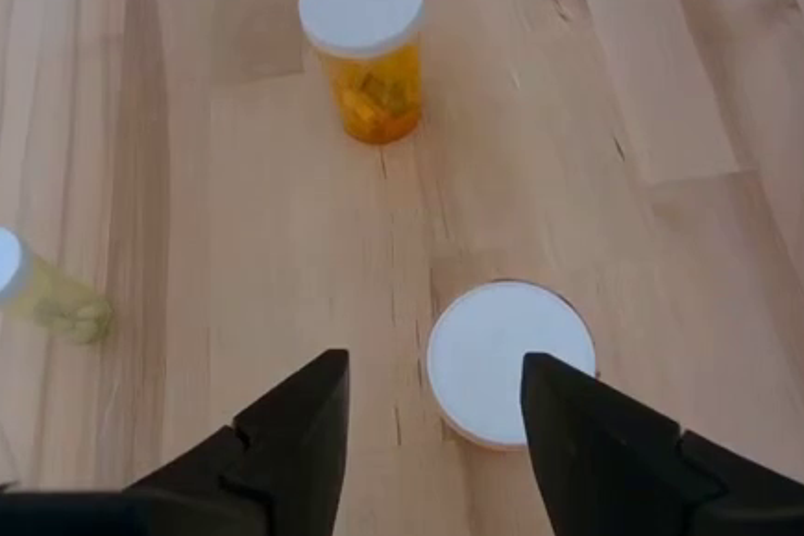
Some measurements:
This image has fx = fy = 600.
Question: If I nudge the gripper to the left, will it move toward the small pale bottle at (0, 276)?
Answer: yes

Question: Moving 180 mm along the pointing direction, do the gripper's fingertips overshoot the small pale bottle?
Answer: yes

